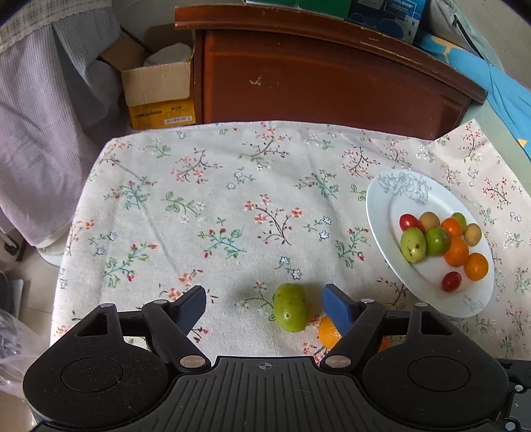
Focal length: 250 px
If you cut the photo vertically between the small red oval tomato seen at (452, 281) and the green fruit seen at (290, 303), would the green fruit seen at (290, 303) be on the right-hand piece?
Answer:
No
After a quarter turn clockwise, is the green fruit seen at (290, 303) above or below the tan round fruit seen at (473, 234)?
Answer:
Above
